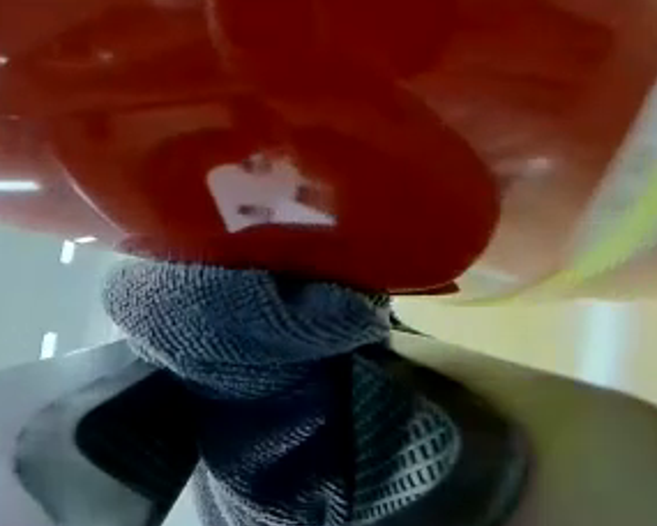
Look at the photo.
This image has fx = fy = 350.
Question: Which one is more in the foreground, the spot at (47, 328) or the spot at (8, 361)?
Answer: spot at (8, 361)

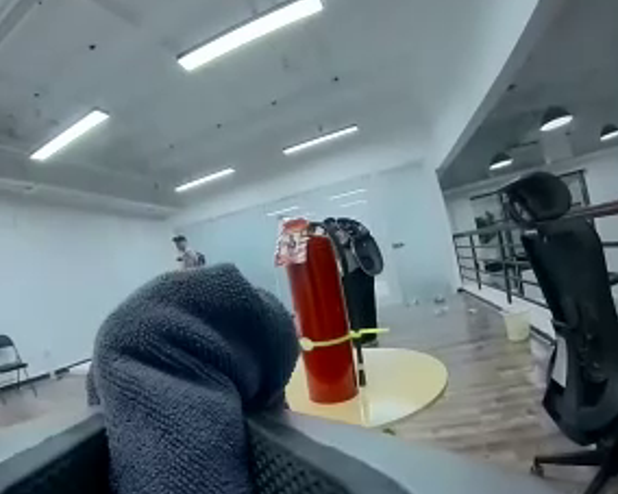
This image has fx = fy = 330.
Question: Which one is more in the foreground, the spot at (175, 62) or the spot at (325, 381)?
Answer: spot at (325, 381)

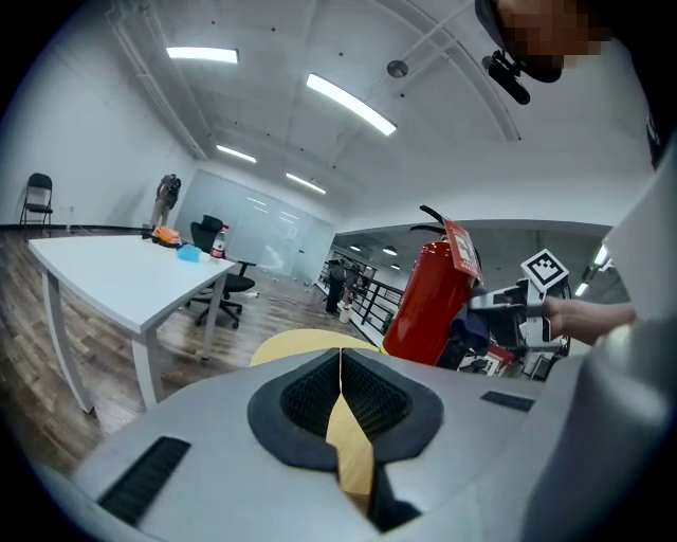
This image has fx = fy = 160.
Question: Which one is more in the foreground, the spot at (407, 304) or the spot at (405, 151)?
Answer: spot at (407, 304)

